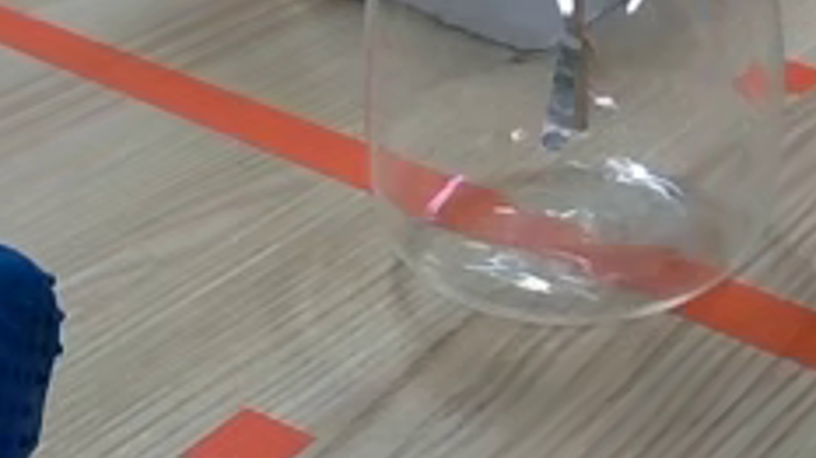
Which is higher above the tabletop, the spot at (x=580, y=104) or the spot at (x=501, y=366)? The spot at (x=580, y=104) is higher.
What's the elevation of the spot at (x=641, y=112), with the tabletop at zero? It's 5.2 centimeters up.
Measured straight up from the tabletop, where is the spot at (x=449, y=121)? It's 5.0 centimeters up.
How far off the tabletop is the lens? It's 17.7 centimeters up.
